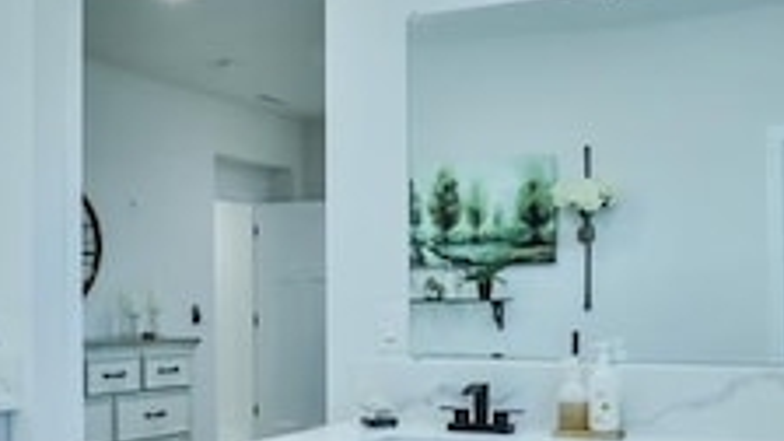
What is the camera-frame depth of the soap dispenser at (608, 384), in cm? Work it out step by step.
Opposite edges: (606, 342), (605, 437)
Physical span across the view: about 23.6 cm
Span in the image = sqrt((606 - 605)^2 + (437 - 342)^2) = 95 px
Focal length: about 1000 px
Depth = focal length * physical span / span in the image = 1000 * 23.6 / 95 = 248.4 cm
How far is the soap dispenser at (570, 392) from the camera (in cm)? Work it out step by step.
Opposite edges: (574, 356), (571, 436)
Physical span across the view: about 20.2 cm
Span in the image = sqrt((574 - 571)^2 + (436 - 356)^2) = 80 px
Depth = focal length * physical span / span in the image = 1000 * 20.2 / 80 = 252.5 cm
